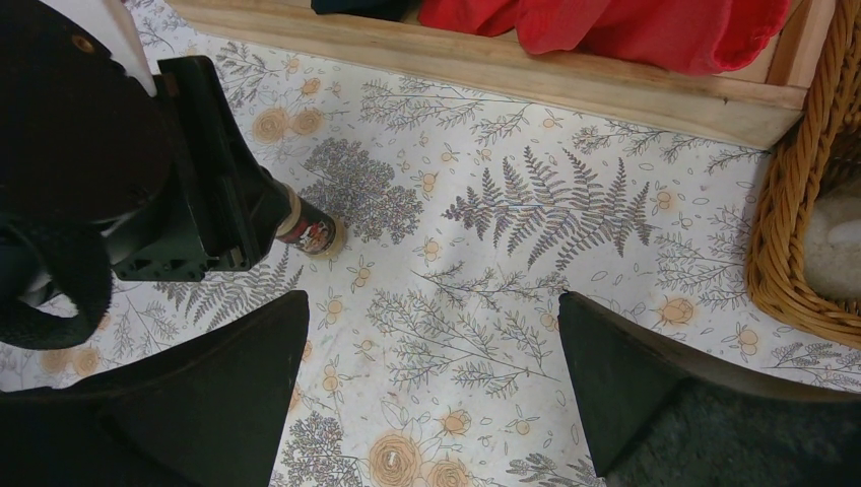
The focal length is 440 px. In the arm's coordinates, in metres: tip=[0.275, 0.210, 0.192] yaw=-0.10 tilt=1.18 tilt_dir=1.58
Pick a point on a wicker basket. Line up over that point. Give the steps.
Wicker basket: at (817, 157)
Spot straight below the gripper: (499, 342)
Gap right in the picture ≈ 0.192 m
Gap up in the picture ≈ 0.095 m
Picture right, in the arm's axes = (cos(yaw), sin(yaw)) = (cos(-0.10), sin(-0.10)) = (0.995, -0.100)
Picture up, in the arm's axes = (-sin(yaw), cos(yaw)) = (0.100, 0.995)
Move = gap right × picture right + gap up × picture up = 0.192 × (0.995, -0.100) + 0.095 × (0.100, 0.995) = (0.201, 0.075) m
Goal = tip + move = (0.275, 0.210) + (0.201, 0.075) = (0.476, 0.285) m
Distance to move = √(0.201² + 0.075²) = 0.215 m
Lined up before moving (within 0.02 m)? 0.215 ≥ 0.02, so no
